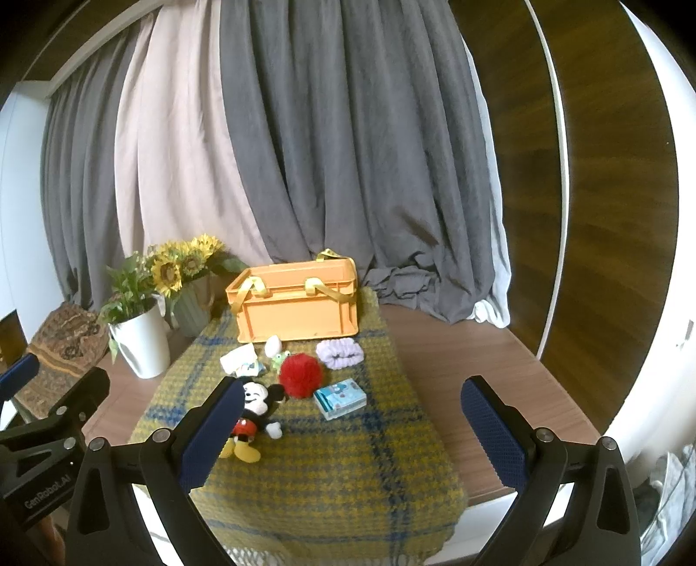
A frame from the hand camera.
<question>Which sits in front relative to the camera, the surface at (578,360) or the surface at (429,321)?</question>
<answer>the surface at (578,360)</answer>
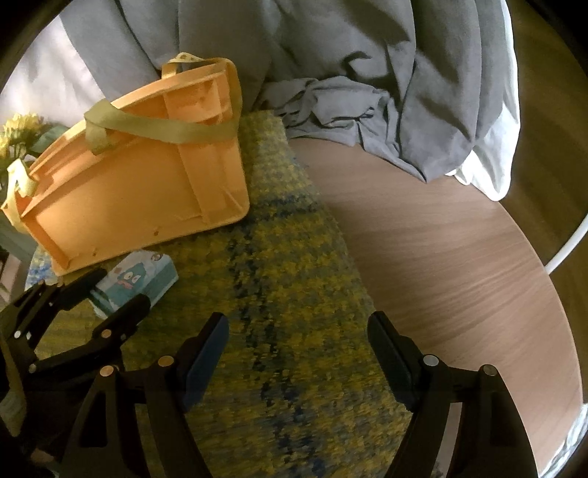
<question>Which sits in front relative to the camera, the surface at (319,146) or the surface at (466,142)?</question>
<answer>the surface at (466,142)</answer>
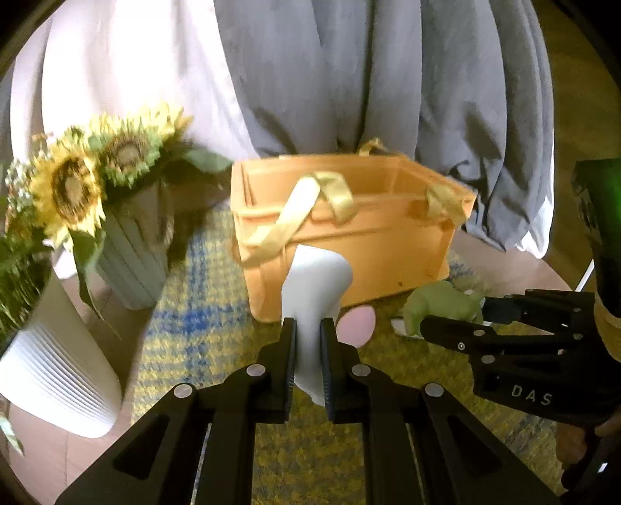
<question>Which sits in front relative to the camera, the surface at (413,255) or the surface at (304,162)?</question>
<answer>the surface at (413,255)</answer>
